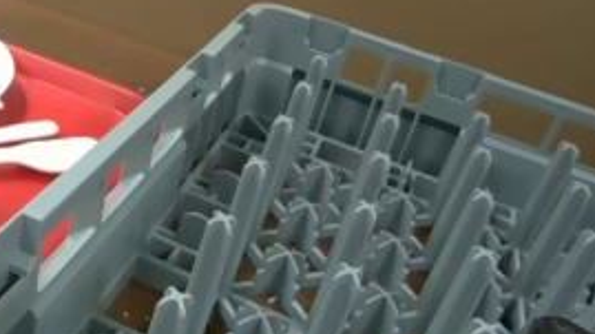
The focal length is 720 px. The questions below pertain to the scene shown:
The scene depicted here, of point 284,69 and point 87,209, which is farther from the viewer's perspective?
point 284,69

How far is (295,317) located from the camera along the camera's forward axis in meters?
0.377

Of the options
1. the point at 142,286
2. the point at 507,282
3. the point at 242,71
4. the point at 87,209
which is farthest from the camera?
the point at 242,71

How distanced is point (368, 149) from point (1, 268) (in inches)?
11.73

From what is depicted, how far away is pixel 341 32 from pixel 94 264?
10.31 inches

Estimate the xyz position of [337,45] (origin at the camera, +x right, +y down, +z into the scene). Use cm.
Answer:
(2.6, -8.5, 50.2)

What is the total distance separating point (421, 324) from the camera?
0.405m

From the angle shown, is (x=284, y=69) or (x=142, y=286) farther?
(x=284, y=69)

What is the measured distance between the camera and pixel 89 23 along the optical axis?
2.087 feet

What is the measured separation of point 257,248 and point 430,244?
112 mm

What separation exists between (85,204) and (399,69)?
323 millimetres

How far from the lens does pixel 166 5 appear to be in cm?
62.5

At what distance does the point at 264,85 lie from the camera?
512 mm

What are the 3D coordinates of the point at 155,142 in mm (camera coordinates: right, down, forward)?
(-69, -12, 343)

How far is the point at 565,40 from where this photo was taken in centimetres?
58.3

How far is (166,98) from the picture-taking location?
343mm

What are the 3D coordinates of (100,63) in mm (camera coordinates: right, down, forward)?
(-162, -85, 571)

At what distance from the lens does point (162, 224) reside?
0.397 m

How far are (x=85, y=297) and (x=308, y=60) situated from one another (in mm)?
256

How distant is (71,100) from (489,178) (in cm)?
29.2

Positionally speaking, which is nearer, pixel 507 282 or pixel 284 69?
pixel 507 282

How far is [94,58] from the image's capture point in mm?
575

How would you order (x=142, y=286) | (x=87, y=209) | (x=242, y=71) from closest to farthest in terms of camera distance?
1. (x=87, y=209)
2. (x=142, y=286)
3. (x=242, y=71)
